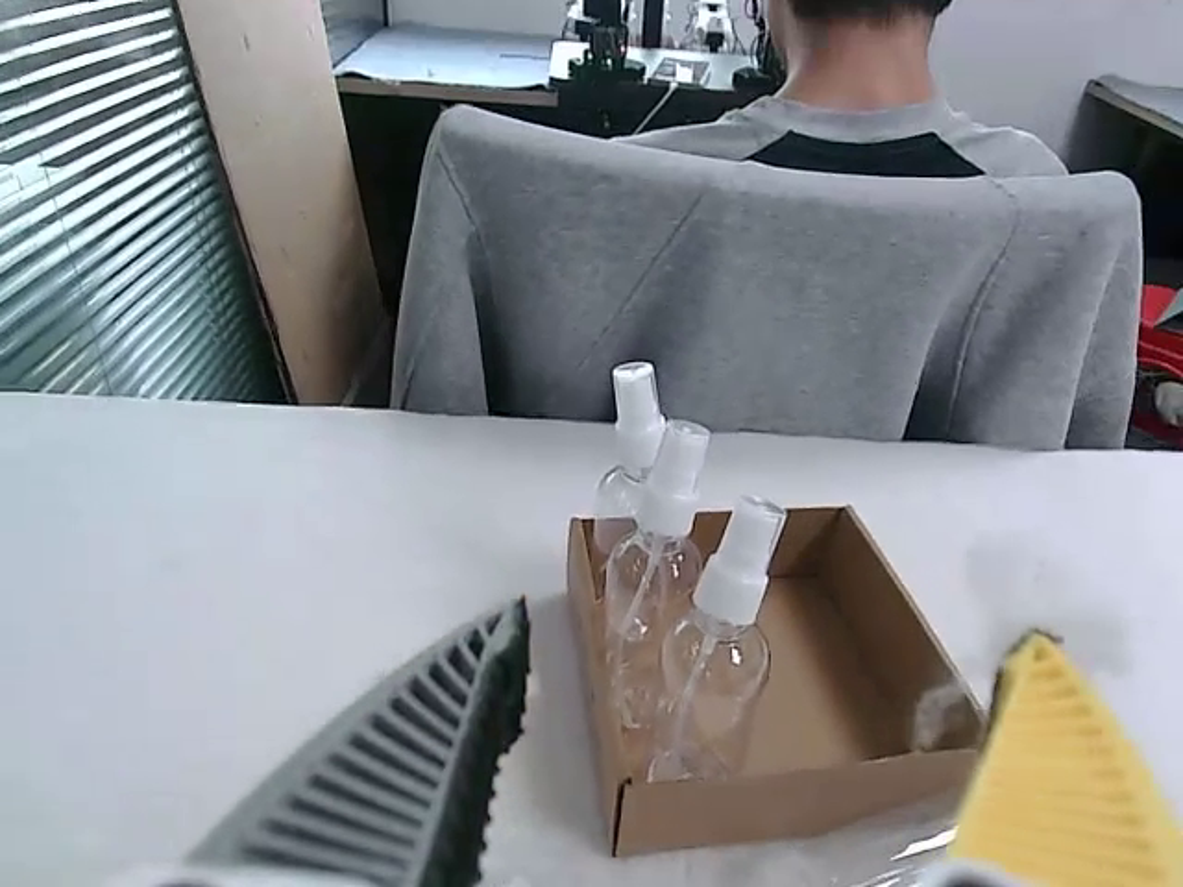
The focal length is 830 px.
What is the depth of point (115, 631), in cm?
41.4
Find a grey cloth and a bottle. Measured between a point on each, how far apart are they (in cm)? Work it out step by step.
Grey cloth: at (799, 303), depth ≈ 53.4 cm
Bottle: at (716, 656), depth ≈ 31.3 cm
Gap in the image plane ≈ 19.0 cm
Depth gap = 53.4 - 31.3 = 22.1 cm
Total distance = √(gap in the image plane² + depth gap²) = √(19.0² + 22.1²) = 29.1 cm
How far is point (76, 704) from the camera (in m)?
0.377
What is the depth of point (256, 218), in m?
1.207
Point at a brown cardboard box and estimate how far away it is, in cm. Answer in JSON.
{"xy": [856, 655], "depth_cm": 42.3}
